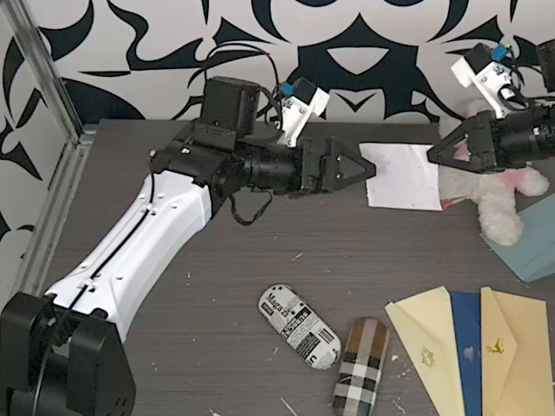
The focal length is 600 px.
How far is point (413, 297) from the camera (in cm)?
97.4
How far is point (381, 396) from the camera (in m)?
0.872
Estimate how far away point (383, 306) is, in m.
0.965
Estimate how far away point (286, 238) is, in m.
1.053
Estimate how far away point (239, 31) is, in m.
1.088
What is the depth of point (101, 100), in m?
1.204
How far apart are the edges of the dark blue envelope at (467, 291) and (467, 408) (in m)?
0.183
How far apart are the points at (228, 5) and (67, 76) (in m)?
0.363
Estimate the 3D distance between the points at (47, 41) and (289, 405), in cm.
78.8
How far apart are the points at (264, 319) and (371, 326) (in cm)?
16.9
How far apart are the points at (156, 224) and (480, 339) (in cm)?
57.5
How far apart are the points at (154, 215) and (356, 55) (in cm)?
68.2
